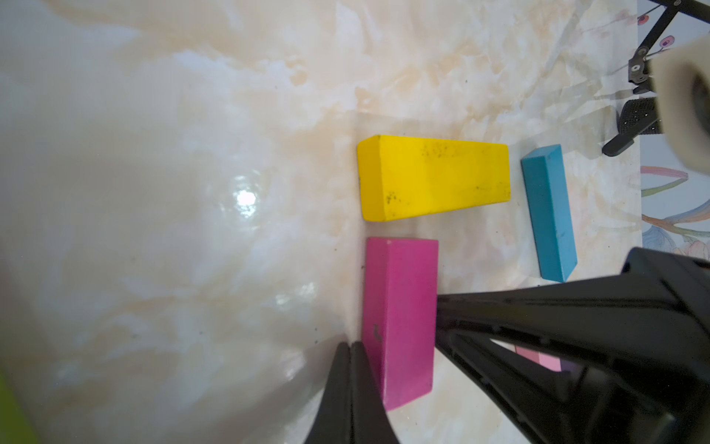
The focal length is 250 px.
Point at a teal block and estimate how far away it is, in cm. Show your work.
Pixel: (549, 212)
Edge pixels: (530, 217), (570, 212)
Size in the image = √((570 - 530)² + (217 - 212)²) = 40 px
Real size ≈ 2.9 cm
Distance from the camera = focal length · real size / size in the image = 250 · 2.9 / 40 = 18.1 cm
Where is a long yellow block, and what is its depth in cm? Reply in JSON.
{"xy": [434, 177], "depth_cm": 10.2}
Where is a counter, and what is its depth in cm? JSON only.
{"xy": [153, 192], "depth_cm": 6.6}
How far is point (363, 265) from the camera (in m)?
0.102
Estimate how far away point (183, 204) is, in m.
0.069
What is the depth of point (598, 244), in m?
0.265
